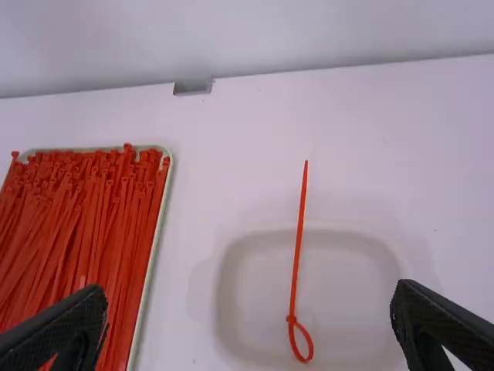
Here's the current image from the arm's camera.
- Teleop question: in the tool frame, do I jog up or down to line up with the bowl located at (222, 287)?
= down
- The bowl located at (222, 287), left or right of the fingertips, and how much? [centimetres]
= left: 2.8
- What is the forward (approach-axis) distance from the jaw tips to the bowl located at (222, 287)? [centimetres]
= 16.7
